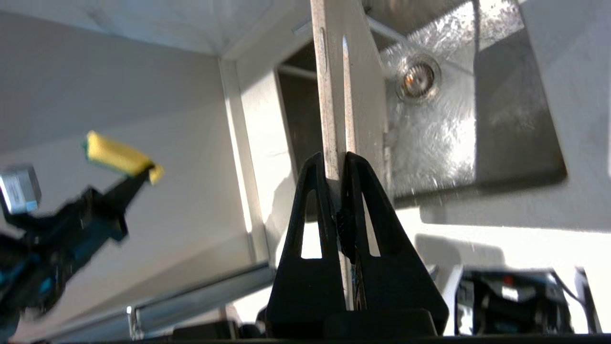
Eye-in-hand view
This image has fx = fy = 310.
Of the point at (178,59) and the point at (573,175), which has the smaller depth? the point at (573,175)
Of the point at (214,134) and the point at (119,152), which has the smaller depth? the point at (119,152)
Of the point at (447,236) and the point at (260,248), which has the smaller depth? the point at (447,236)
